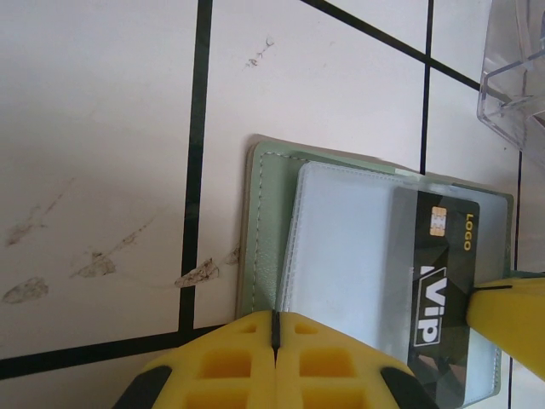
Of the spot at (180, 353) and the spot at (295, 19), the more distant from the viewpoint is the spot at (295, 19).
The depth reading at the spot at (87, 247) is 0.072 meters.
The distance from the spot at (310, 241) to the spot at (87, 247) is 0.058 meters.
